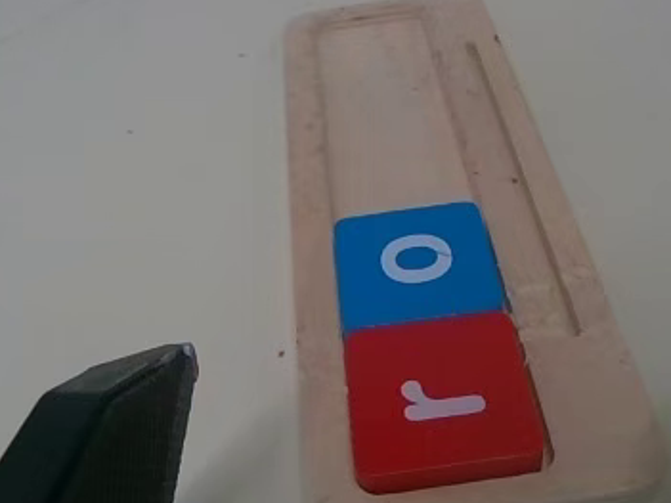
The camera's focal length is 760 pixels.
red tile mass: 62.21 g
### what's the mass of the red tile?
62.21 g

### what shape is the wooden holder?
long rectangle with rounded corners

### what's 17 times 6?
102

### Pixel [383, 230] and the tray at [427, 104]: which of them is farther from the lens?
tray at [427, 104]

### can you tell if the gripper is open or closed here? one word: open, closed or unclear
unclear

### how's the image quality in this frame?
It's a bit soft and dim, but the tiles are still easy to make out.

